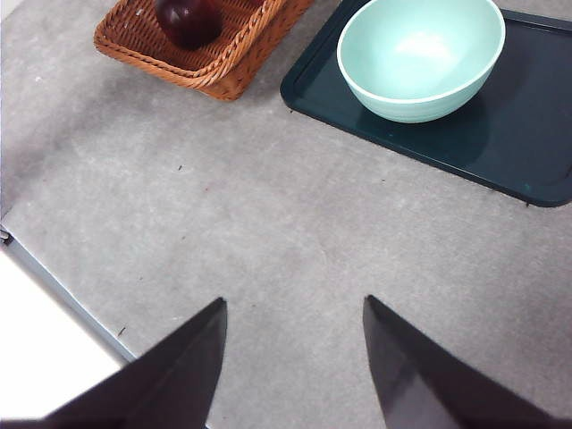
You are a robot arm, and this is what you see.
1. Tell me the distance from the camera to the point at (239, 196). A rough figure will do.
14 inches
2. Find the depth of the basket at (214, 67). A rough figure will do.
14 inches
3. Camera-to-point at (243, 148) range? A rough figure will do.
15 inches
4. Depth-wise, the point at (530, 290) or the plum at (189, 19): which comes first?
the point at (530, 290)
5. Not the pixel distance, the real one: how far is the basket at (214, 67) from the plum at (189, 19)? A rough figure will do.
4 inches
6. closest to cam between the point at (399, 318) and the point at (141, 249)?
the point at (399, 318)
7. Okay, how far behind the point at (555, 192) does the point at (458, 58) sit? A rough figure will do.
2 inches
